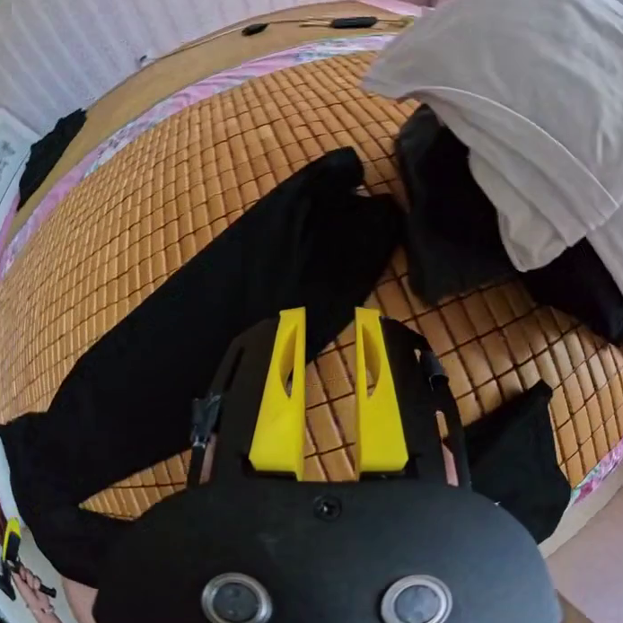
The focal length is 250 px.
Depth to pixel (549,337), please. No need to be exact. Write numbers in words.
one hundred seventy-one millimetres
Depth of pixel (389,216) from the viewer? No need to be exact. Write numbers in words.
two hundred twenty-four millimetres
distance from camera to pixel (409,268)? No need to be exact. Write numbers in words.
two hundred ten millimetres
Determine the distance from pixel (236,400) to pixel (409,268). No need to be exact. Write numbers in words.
one hundred eighty-six millimetres
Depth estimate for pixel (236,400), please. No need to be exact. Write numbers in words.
seventy-five millimetres
